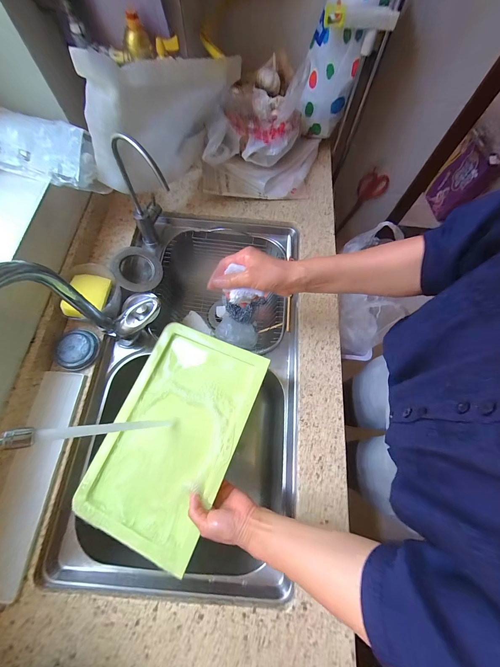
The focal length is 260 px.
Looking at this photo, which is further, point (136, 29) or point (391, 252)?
point (136, 29)

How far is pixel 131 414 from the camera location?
462 mm

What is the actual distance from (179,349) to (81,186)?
368mm

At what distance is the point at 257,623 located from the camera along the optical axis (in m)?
0.382

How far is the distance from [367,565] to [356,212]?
121.2 centimetres

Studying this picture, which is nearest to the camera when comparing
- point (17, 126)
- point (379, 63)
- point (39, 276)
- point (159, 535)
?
point (39, 276)

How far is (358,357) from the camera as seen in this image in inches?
24.14

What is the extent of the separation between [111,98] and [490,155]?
2065 millimetres

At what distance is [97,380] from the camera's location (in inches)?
20.70

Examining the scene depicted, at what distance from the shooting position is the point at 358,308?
57.9 cm

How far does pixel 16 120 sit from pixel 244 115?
0.460 m

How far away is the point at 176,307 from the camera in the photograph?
2.334 ft

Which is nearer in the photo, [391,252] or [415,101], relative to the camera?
[391,252]

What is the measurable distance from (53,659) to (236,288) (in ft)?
1.951

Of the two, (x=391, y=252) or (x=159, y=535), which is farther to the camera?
(x=159, y=535)

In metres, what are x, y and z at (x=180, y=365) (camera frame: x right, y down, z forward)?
(-0.133, 0.061, 0.487)

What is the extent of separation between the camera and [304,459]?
0.465 metres

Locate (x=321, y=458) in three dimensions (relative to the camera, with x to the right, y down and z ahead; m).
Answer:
(0.131, 0.228, 0.467)

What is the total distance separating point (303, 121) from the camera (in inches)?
27.41

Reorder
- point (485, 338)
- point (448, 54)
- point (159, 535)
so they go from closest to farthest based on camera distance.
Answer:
point (485, 338) → point (159, 535) → point (448, 54)

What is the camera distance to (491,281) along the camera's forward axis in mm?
226

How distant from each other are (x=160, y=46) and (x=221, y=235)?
351 mm

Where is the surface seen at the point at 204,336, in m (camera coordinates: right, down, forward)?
(-0.089, 0.005, 0.496)
